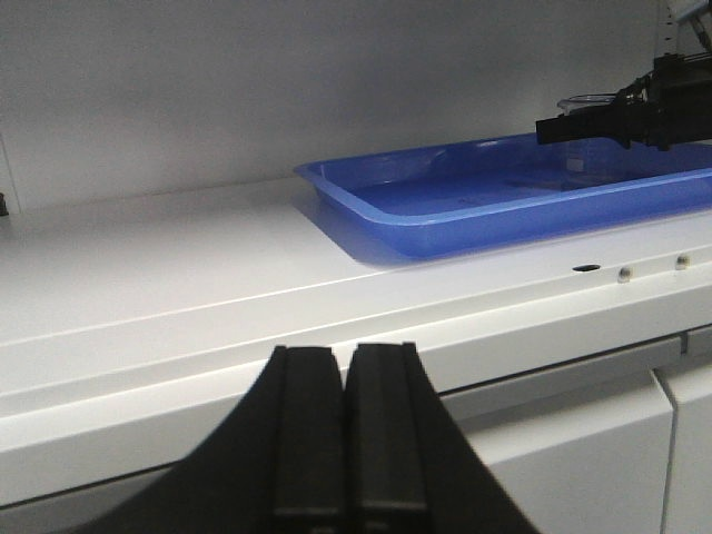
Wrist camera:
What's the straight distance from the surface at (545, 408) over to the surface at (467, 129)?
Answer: 49 centimetres
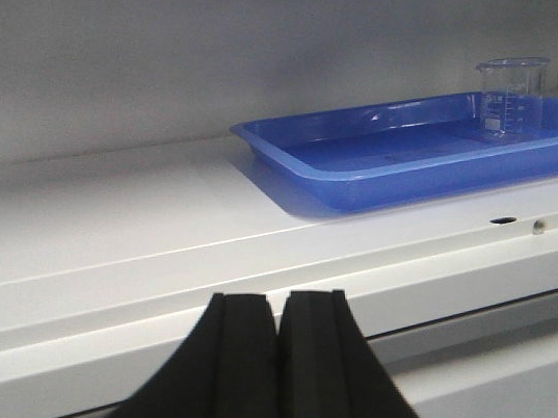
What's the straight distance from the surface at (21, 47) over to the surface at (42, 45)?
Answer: 2 centimetres
